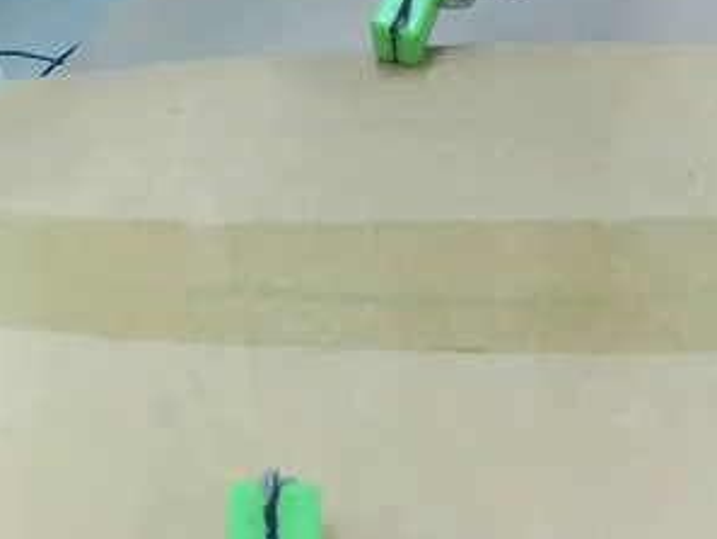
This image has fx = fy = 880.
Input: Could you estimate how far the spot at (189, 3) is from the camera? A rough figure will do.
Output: Approximately 23 inches.
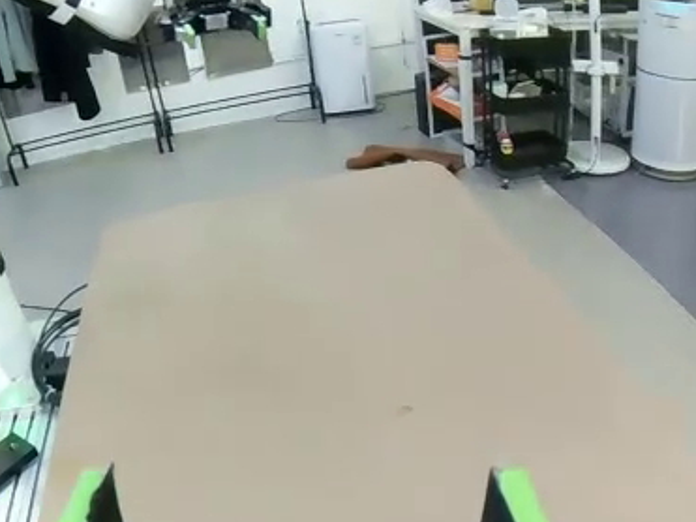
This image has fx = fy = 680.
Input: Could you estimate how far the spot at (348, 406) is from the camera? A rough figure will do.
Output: Approximately 25 inches.
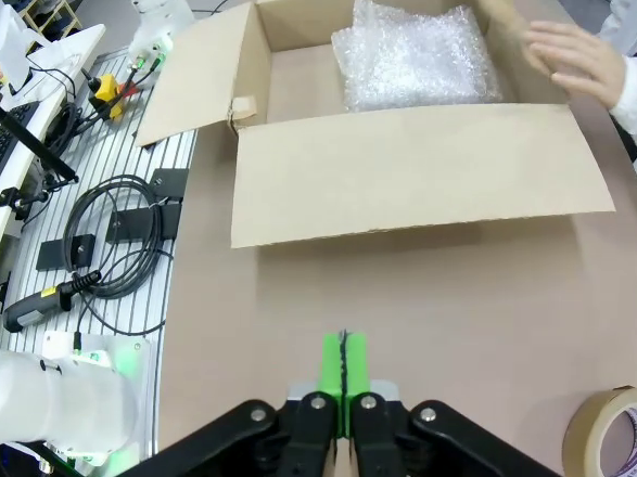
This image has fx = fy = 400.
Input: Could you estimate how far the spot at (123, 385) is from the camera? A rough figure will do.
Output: Approximately 19 inches.
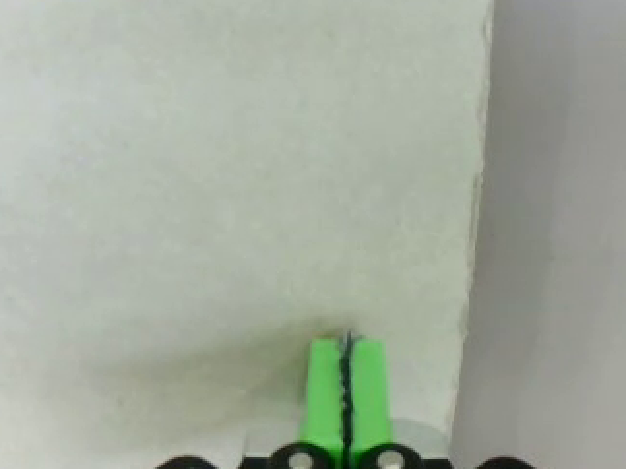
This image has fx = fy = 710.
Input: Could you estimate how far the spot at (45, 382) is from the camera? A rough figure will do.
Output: Approximately 6 inches.
